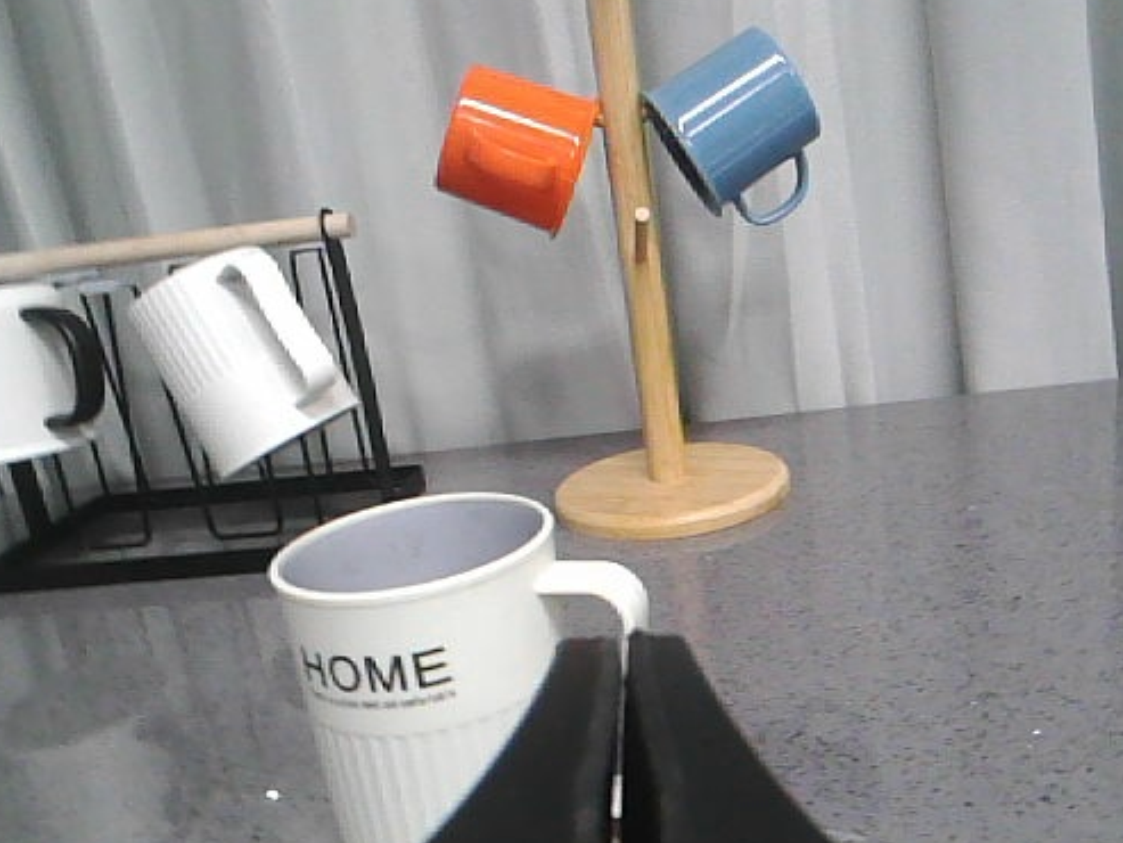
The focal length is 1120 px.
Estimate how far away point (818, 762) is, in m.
0.369
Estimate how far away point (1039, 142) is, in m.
0.707
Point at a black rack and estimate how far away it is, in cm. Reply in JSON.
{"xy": [192, 525], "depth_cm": 67.7}
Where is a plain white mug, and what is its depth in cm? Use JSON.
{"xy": [251, 377], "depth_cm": 57.3}
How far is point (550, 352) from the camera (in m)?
0.804
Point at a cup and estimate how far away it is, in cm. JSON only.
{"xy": [732, 119], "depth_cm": 56.1}
